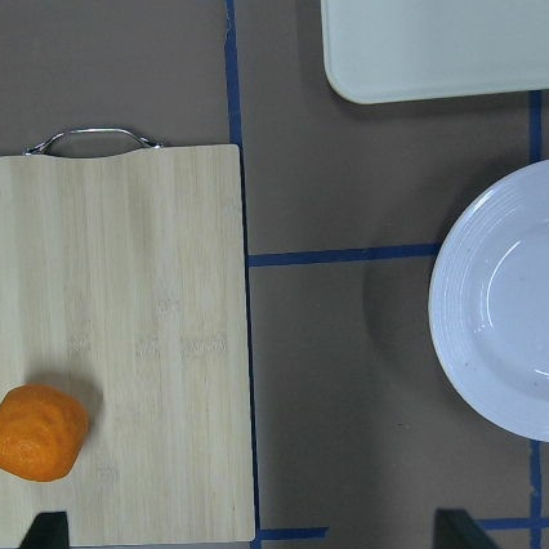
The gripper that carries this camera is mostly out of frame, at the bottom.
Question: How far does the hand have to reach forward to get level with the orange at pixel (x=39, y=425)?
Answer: Approximately 27.1 centimeters.

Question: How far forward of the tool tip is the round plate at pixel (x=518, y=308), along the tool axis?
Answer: Approximately 34.0 centimeters.

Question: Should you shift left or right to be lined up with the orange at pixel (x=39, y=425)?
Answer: Left.

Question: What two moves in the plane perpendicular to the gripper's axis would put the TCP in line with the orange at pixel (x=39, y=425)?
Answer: Left: 13.2 centimeters, down: 5.7 centimeters.

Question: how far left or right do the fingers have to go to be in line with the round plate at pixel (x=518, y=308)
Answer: Right: 24.9 centimeters.

